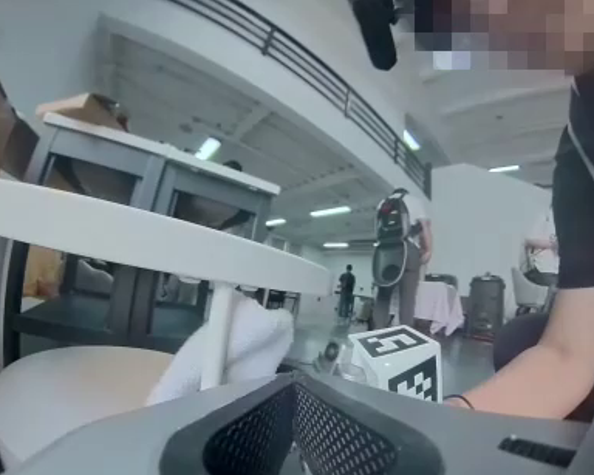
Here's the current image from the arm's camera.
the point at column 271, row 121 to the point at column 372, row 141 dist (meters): 1.62
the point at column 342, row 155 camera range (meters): 3.43
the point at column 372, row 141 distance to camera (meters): 3.59
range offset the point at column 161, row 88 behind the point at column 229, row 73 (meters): 0.56
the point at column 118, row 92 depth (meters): 2.68
